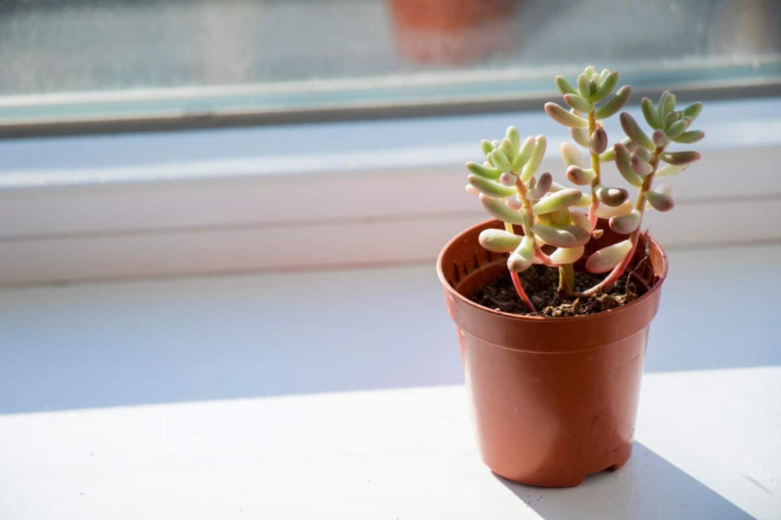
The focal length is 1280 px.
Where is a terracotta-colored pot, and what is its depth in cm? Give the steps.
Pixel: (550, 370)
Endpoints: (484, 222), (594, 470)
Size in the image = √((594 - 484)² + (470 - 222)²) = 271 px
True size ≈ 7.7 cm
Depth = focal length × true size / size in the image = 1280 × 7.7 / 271 = 36.4 cm
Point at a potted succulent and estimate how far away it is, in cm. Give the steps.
Pixel: (562, 285)
Endpoints: (524, 481), (606, 69)
Size in the image = √((606 - 524)² + (481 - 69)²) = 420 px
True size ≈ 11.8 cm
Depth = focal length × true size / size in the image = 1280 × 11.8 / 420 = 36.0 cm
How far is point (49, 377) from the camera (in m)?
0.446
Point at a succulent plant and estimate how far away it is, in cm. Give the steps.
Pixel: (567, 204)
Endpoints: (494, 251), (675, 99)
Size in the image = √((675 - 494)² + (251 - 99)²) = 236 px
True size ≈ 6.4 cm
Depth = focal length × true size / size in the image = 1280 × 6.4 / 236 = 34.7 cm
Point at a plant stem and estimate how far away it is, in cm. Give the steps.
Pixel: (634, 234)
Endpoints: (600, 292), (664, 148)
Size in the image = √((664 - 600)² + (292 - 148)²) = 158 px
True size ≈ 4.5 cm
Depth = focal length × true size / size in the image = 1280 × 4.5 / 158 = 36.5 cm
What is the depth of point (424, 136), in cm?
49.8
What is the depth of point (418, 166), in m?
0.476
